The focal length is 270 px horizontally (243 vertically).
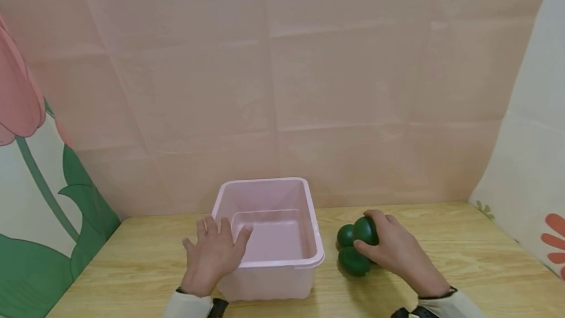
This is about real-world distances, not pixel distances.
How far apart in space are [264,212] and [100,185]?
45.9cm

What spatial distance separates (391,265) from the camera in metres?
0.389

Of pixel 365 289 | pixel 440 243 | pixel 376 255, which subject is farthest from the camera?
pixel 440 243

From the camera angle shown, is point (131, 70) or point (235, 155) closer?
point (131, 70)

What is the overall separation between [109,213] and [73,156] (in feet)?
0.688

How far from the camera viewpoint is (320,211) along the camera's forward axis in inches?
31.49

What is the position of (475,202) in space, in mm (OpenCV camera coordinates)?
(533, 136, 766)

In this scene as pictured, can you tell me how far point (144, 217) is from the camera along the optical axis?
77.2 cm

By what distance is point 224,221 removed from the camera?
1.690 ft

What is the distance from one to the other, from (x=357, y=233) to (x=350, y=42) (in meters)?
0.417

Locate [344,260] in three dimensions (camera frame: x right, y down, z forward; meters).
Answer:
(0.129, 0.237, 0.557)

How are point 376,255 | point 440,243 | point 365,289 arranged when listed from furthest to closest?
point 440,243, point 365,289, point 376,255

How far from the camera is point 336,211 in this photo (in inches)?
30.67

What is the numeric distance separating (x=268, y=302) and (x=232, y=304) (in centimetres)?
6.9

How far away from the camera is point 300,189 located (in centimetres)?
67.2

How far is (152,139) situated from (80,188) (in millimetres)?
216

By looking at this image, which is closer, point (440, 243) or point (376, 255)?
point (376, 255)

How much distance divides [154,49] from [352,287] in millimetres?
656

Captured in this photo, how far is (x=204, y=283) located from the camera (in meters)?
0.358

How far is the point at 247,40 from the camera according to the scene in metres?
0.534

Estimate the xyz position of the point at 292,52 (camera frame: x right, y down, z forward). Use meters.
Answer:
(0.019, -0.241, 0.550)

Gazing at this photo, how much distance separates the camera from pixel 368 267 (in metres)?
0.535

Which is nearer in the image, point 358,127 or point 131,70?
point 131,70
